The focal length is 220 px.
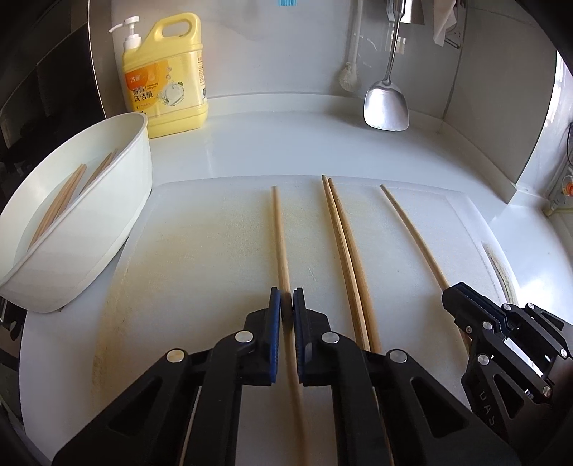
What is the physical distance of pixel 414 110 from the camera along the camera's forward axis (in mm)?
378

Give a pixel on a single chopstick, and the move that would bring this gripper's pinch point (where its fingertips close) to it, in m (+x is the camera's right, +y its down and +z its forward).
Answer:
(281, 244), offset (-0.003, -0.032, 0.027)

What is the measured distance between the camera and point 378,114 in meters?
0.321

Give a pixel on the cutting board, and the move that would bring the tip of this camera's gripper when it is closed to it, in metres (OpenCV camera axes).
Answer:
[201, 251], offset (-0.063, -0.026, 0.023)

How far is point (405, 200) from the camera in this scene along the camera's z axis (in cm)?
20.0

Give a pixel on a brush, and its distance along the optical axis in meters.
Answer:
(349, 75), 0.320 meters

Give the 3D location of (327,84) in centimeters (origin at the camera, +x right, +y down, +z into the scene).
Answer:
(8.0, -30.6, 35.0)

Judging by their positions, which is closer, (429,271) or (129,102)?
(429,271)

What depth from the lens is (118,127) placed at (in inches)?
8.59

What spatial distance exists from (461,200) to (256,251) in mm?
259

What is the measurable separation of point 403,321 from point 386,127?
0.351 m

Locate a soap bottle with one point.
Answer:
(167, 82)

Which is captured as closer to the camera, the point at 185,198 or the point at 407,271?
the point at 407,271

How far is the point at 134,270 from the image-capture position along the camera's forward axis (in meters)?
0.140

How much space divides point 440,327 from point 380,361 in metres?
0.089

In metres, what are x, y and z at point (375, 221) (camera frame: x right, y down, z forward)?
(0.076, -0.016, 0.177)

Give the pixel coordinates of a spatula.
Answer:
(387, 104)

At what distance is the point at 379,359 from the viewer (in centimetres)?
6.9

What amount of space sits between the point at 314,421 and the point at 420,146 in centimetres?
42.6

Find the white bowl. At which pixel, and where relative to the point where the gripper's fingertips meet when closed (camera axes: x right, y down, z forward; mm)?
(118, 201), offset (-133, -65, 5)

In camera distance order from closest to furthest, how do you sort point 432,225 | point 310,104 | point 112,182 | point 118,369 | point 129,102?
point 118,369 → point 112,182 → point 432,225 → point 129,102 → point 310,104

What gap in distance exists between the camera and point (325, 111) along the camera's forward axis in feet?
1.256

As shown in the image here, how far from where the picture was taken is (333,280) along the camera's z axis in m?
0.142
